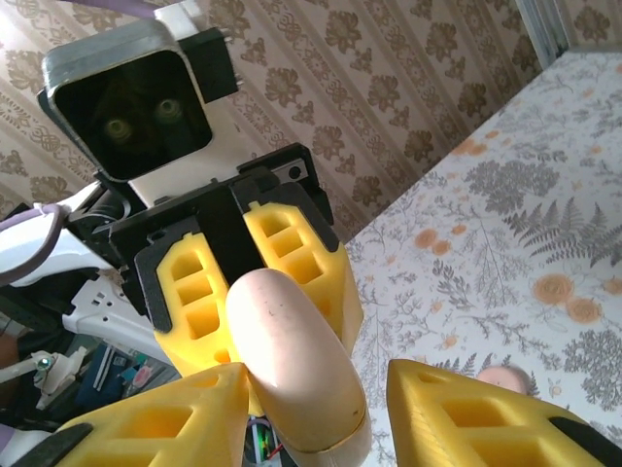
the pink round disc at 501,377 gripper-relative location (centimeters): right by 19.3; down by 22.4; forward by 21.6
